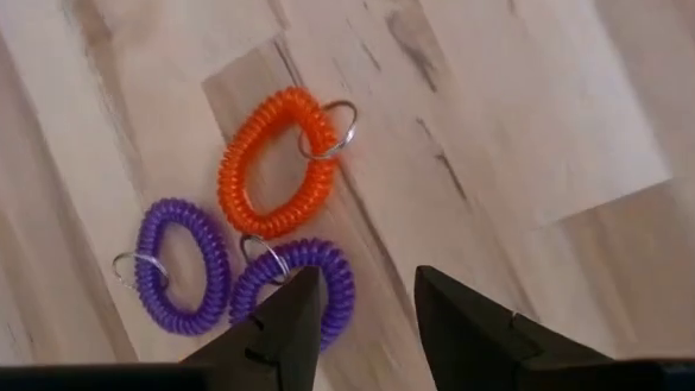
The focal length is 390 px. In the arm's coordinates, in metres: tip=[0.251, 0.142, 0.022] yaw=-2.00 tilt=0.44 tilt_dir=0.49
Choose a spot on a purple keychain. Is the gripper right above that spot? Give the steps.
Purple keychain: at (339, 287)
Spot straight below the gripper: (400, 257)
Offset right in the picture ≈ -0.021 m
Offset up in the picture ≈ -0.011 m
Picture right, in the arm's axes = (cos(yaw), sin(yaw)) = (cos(-2.00), sin(-2.00)) = (-0.416, -0.909)
Picture up, in the arm's axes = (-sin(yaw), cos(yaw)) = (0.909, -0.416)
Move = offset right × picture right + offset up × picture up = -0.021 × (-0.416, -0.909) + (-0.011) × (0.909, -0.416) = (-0.001, 0.024) m
New position = tip + move = (0.251, 0.142) + (-0.001, 0.024) = (0.250, 0.166) m
Length of the move = √((-0.001)² + 0.024²) = 0.024 m
Lined up (within 0.02 m)? 0.024 ≥ 0.02, so no
